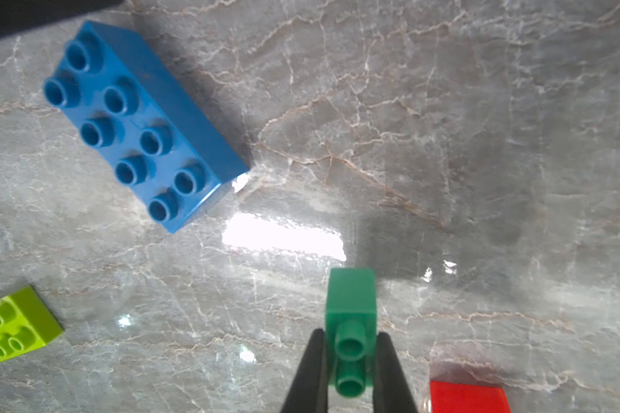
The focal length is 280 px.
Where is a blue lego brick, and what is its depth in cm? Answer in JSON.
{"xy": [131, 110], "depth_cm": 9.2}
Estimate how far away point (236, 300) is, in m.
0.133
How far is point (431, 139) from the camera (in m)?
0.099
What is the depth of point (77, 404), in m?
0.177
